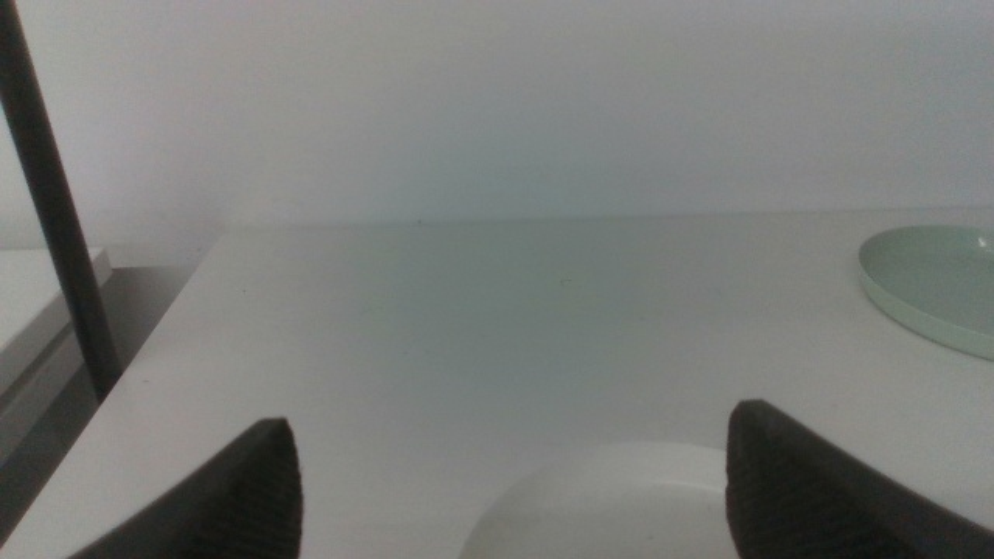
Say the move that gets the fingers lined up with the dark rod. [cm]
Answer: left 26.6 cm / up 0.7 cm
Estimate the distance from the camera to the dark rod. [cm]
Answer: 39.9 cm
